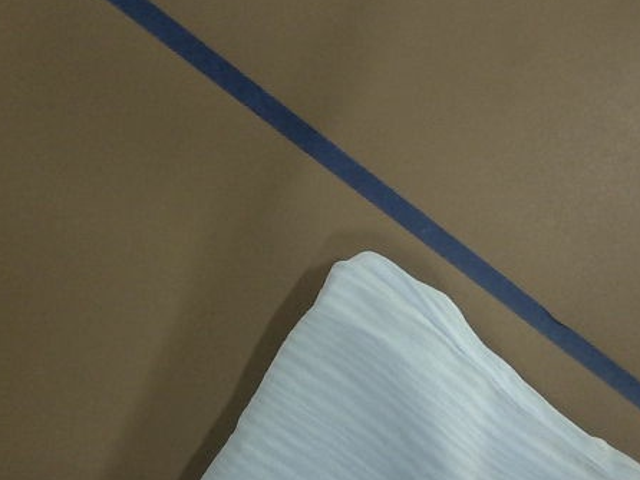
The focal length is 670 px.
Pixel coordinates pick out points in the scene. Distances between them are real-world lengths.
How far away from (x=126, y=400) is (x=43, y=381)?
0.03 meters

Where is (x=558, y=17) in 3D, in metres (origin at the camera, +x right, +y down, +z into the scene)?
(0.104, -0.097, 0.291)

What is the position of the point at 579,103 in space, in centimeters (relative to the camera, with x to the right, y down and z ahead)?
(11.4, -6.0, 29.2)

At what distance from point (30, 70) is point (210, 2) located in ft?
0.24

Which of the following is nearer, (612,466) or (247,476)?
(247,476)

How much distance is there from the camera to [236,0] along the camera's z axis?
270 millimetres

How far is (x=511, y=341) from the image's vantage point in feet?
0.94

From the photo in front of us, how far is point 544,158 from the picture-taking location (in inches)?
11.40

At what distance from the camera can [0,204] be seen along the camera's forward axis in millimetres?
256

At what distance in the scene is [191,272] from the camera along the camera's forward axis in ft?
0.88

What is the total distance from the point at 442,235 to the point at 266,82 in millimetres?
97

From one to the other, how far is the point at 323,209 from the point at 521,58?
0.11 metres

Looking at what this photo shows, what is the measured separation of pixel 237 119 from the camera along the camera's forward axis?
0.27 meters

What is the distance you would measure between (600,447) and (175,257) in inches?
7.97

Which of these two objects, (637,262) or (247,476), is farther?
(637,262)

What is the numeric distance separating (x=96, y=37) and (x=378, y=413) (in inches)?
7.40

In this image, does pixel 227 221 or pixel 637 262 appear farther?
pixel 637 262

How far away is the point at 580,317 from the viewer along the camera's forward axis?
29.2cm

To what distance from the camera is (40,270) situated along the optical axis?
25.8 cm

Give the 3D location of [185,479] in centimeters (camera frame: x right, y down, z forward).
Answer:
(-5.4, 9.6, 26.7)

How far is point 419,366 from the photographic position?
27.9cm
